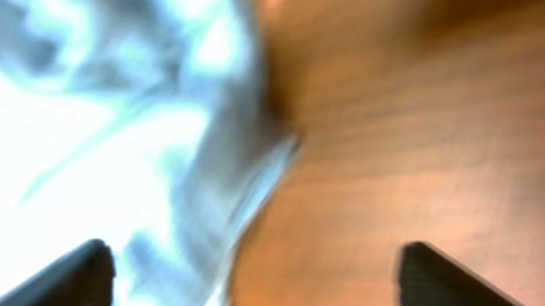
<question>Say whether the gray garment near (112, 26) is less than 20 centimetres from the pincer tips.</question>
<answer>yes</answer>
